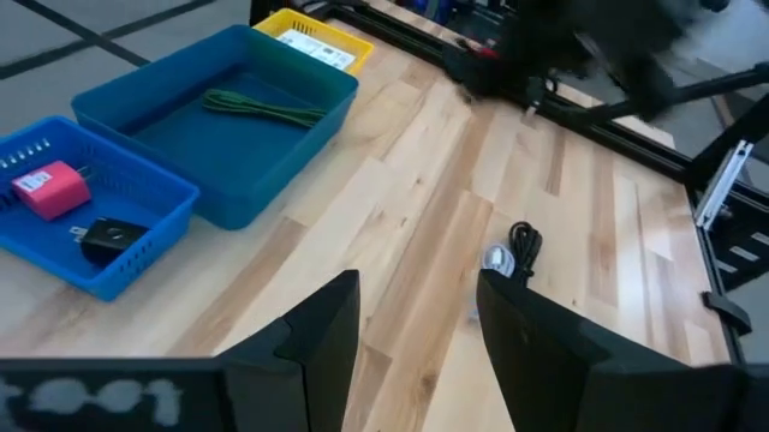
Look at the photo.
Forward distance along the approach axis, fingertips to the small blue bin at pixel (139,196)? approx. 0.245 m
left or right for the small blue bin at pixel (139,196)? left
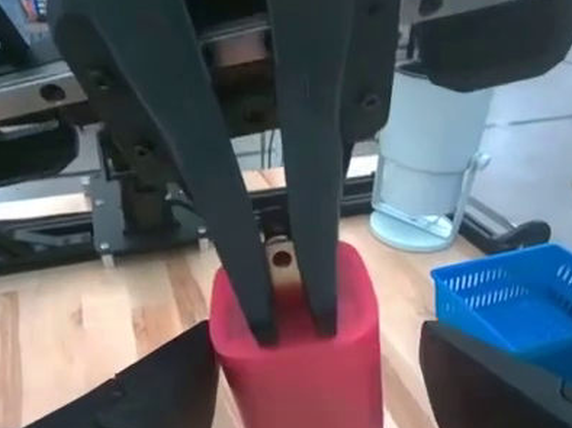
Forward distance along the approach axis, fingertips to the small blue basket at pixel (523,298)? approx. 0.332 m
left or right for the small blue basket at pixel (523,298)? right
